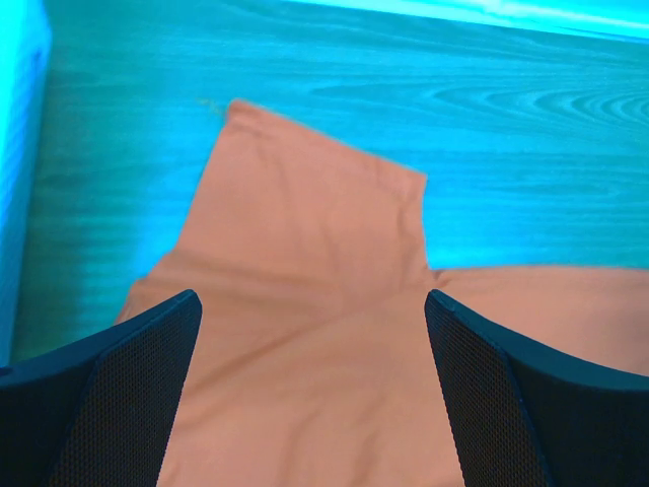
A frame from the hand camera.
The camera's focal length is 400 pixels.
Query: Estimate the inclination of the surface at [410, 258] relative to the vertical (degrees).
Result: About 90 deg.
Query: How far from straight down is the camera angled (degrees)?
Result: About 11 deg.
